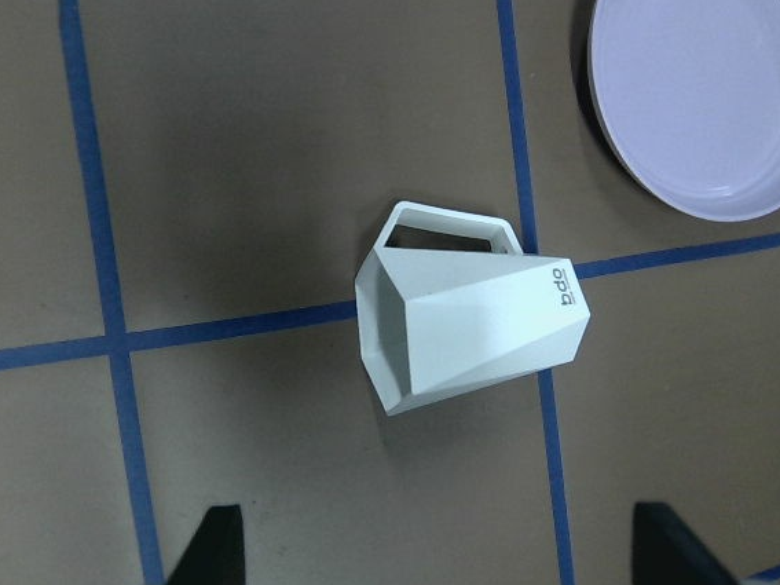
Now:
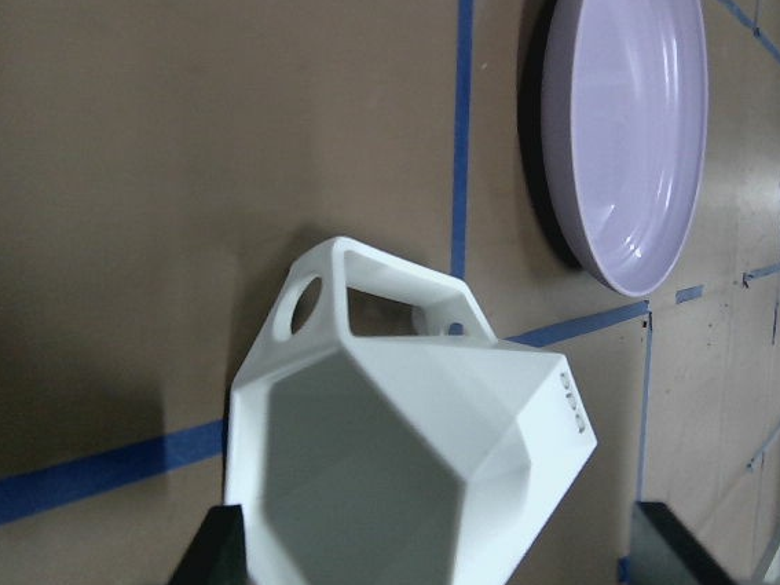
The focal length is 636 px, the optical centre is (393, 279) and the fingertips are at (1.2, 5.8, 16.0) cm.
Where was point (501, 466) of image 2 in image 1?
[447, 302]
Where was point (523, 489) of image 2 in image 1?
[473, 320]
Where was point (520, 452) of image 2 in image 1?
[472, 299]
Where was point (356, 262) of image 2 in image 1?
[419, 214]
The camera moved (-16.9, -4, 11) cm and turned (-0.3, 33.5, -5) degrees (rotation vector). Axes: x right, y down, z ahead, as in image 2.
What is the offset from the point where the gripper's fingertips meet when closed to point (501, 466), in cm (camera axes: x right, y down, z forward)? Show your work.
In image 1: (447, 302)
Lens distortion: small
With the camera's turn undone = (447, 302) rotated by (0.3, -33.5, 5) degrees = (44, 289)
Disparity in x = 44 - 501 = -457 px
Pixels from centre = 44 - 393 = -349 px
Depth = (focal length · move right - pixels from centre · move ahead) / disparity = (636 · (-16.9) - (-349) · 11) / (-457) = (-10748.4 - (-3839)) / (-457) = -6909.4 / (-457) = 15.1 cm
Right of the camera = (x - centre x) · depth / focal length = (501 - 393) · 15.1 / 636 = 2.6 cm
Down from the camera = (y - centre y) · depth / focal length = (466 - 279) · 15.1 / 636 = 4.4 cm
Offset = (right, down, depth) - fingertips = (2.6, 4.4, 15.1) - (1.2, 5.8, 16.0) = (1.4, -1.4, -0.9) cm
If I closed now, would that point be between the fingertips? maybe
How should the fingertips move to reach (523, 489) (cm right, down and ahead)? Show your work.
In image 1: (473, 320)
Lens distortion: small
With the camera's turn undone = (473, 320) rotated by (0.3, -33.5, 5) degrees = (74, 310)
Disparity in x = 74 - 523 = -449 px
Pixels from centre = 74 - 393 = -319 px
Depth = (focal length · move right - pixels from centre · move ahead) / disparity = (636 · (-16.9) - (-319) · 11) / (-449) = (-10748.4 - (-3509)) / (-449) = -7239.4 / (-449) = 16.1 cm
Right of the camera = (x - centre x) · depth / focal length = (523 - 393) · 16.1 / 636 = 3.3 cm
Down from the camera = (y - centre y) · depth / focal length = (489 - 279) · 16.1 / 636 = 5.3 cm
Offset = (right, down, depth) - fingertips = (3.3, 5.3, 16.1) - (1.2, 5.8, 16.0) = (2.1, -0.5, 0.1) cm
If I closed now, would that point be between the fingertips? maybe
